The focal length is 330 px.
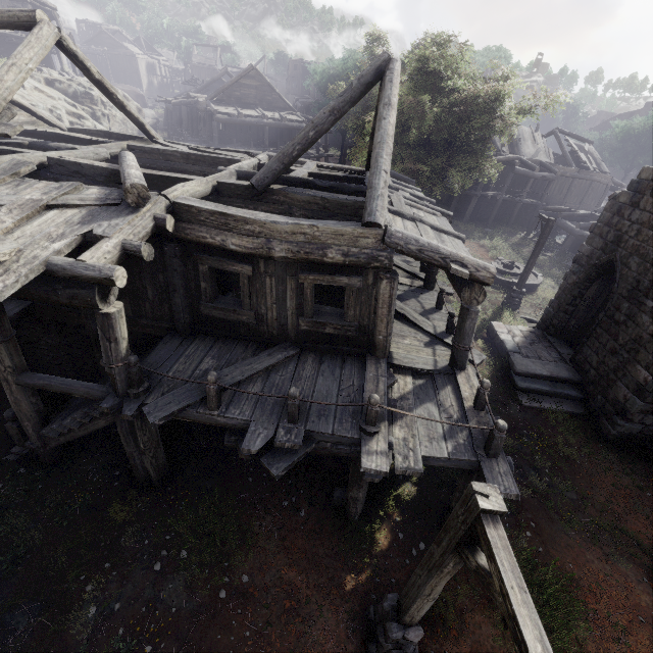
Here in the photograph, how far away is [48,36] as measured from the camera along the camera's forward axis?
8.59 metres

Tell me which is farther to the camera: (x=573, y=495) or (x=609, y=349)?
(x=609, y=349)

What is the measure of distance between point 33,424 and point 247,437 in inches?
197

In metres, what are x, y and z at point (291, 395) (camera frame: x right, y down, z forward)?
(-0.63, 1.24, 5.86)

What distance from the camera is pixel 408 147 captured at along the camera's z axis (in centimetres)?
2030

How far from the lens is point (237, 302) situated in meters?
7.89

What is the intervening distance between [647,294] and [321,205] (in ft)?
33.8

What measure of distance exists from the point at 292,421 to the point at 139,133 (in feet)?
119

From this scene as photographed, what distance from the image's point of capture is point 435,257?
21.6 feet

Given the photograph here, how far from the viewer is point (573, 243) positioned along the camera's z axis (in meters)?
26.1

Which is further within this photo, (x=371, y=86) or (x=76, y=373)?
(x=76, y=373)

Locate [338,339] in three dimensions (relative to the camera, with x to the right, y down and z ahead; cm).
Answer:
(28, 31, 786)

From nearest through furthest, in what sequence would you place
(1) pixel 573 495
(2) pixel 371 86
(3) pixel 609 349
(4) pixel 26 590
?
(4) pixel 26 590 → (2) pixel 371 86 → (1) pixel 573 495 → (3) pixel 609 349

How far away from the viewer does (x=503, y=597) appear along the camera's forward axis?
285cm

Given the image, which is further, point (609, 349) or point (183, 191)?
point (609, 349)

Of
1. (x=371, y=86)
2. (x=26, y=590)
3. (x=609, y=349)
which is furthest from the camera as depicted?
(x=609, y=349)

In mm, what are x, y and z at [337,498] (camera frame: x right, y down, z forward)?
(256, 4114, 7812)

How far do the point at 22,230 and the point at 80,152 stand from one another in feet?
21.0

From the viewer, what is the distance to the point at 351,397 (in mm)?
6914

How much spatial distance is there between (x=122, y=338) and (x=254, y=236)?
3.13 m

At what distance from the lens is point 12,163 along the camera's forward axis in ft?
22.5

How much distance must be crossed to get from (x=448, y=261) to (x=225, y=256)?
15.5 feet

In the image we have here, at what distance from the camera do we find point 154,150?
1214cm
